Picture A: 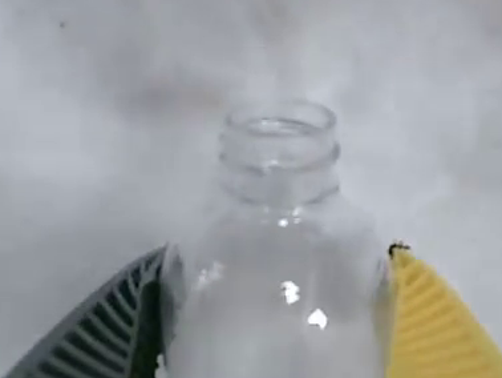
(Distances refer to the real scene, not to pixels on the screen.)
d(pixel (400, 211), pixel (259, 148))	0.033m
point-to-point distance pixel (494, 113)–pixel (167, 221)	0.071m
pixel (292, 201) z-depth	0.137m
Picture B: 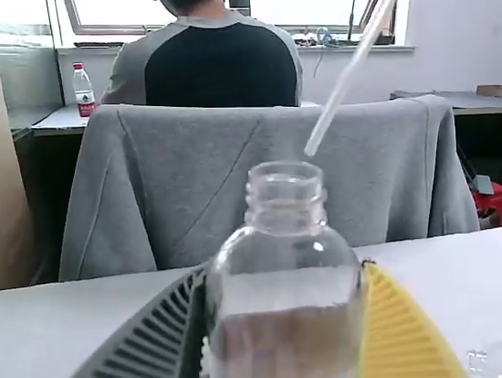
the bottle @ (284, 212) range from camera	0.103m
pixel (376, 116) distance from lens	0.508m
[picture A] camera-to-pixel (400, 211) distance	0.128m
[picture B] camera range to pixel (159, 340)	0.090m
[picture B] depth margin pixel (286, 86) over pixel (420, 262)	0.399m
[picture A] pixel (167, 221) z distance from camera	0.131m
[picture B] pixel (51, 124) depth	1.541m
